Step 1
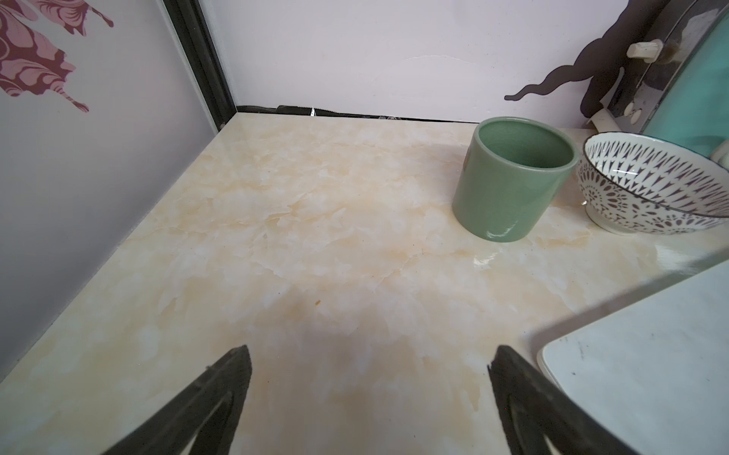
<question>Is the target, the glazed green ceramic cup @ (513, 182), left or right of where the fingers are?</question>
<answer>right</answer>
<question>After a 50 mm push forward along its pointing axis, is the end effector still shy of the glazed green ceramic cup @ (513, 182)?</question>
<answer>yes</answer>
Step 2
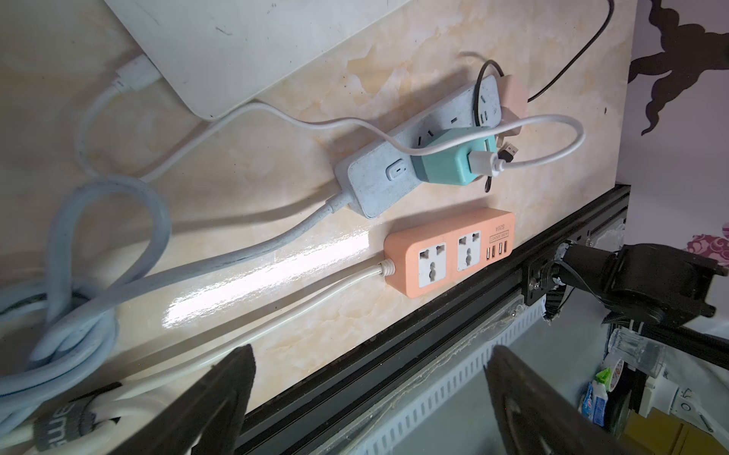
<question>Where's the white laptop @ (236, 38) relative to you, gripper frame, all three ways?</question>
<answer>left: 71 mm, up: 108 mm and forward: 104 mm</answer>
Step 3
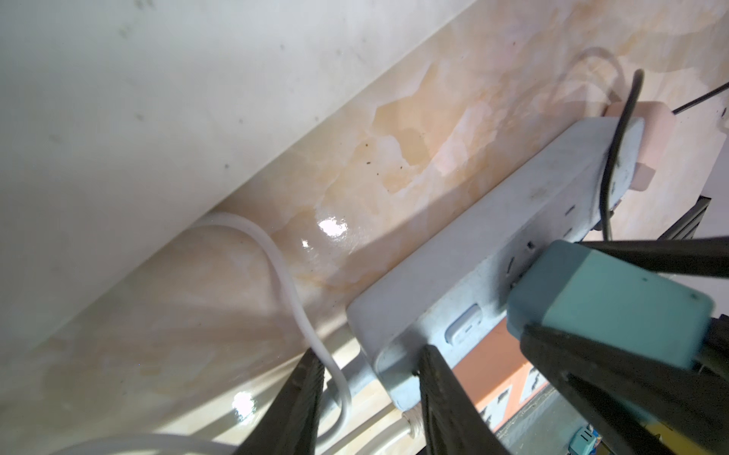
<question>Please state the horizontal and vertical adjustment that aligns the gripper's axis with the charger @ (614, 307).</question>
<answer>right: 82 mm and up: 26 mm</answer>
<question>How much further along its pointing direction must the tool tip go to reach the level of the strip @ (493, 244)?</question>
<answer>approximately 19 mm</answer>
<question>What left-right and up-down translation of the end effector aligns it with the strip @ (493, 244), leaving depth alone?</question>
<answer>right: 47 mm and up: 37 mm</answer>
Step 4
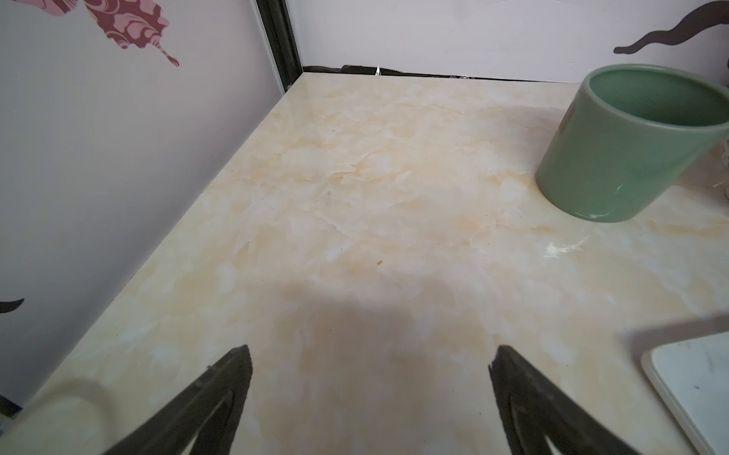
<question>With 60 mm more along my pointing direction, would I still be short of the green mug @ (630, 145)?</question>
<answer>yes</answer>
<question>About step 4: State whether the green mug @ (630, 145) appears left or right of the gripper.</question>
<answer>right</answer>
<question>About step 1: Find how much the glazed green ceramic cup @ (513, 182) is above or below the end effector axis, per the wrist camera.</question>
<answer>up: 25 mm</answer>
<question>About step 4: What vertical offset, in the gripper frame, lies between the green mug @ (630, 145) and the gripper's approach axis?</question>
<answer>up: 56 mm</answer>
